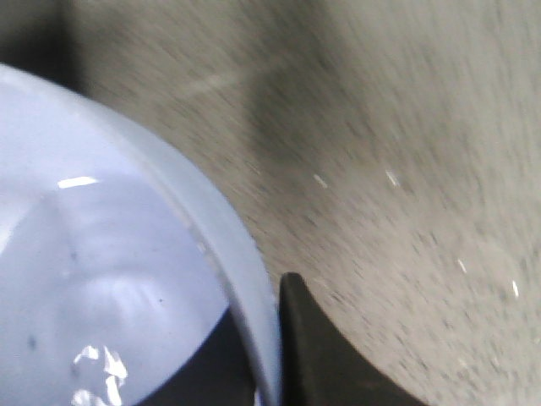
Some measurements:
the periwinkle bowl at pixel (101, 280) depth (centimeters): 16.5
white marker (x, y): Not in this picture
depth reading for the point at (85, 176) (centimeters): 16.1
